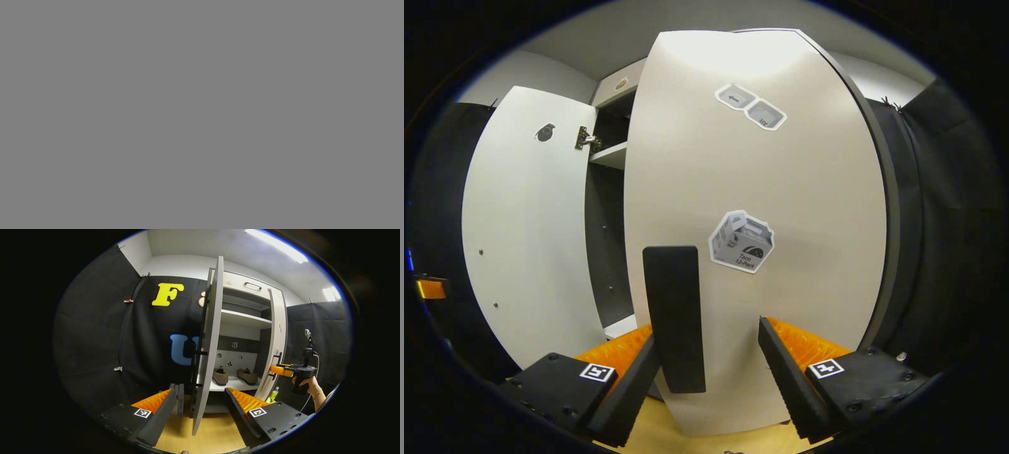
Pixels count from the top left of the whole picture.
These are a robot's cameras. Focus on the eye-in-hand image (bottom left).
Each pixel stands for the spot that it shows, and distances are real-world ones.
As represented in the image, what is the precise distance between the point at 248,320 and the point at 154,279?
3.331ft

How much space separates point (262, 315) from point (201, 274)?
0.85 metres

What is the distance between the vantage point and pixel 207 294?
430 millimetres

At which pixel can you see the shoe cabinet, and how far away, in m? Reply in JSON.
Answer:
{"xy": [247, 322], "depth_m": 0.605}

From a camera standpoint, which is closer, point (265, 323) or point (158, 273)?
point (265, 323)

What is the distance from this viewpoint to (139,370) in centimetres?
79.6

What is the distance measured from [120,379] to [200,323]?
101.9 centimetres

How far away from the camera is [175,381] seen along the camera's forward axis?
892 millimetres

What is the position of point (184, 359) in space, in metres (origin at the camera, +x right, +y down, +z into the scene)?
(-0.142, 0.170, 0.905)

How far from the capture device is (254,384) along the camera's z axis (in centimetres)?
51.8

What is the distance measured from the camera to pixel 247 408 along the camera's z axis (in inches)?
3.00

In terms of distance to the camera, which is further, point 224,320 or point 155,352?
point 155,352

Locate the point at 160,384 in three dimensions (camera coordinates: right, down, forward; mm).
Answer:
(-394, 464, 858)

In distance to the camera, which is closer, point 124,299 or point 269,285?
point 269,285

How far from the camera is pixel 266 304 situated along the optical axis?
0.53 m

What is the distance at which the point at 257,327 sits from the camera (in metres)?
0.69

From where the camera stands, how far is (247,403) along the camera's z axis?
8.7cm

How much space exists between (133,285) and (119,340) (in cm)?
64.1
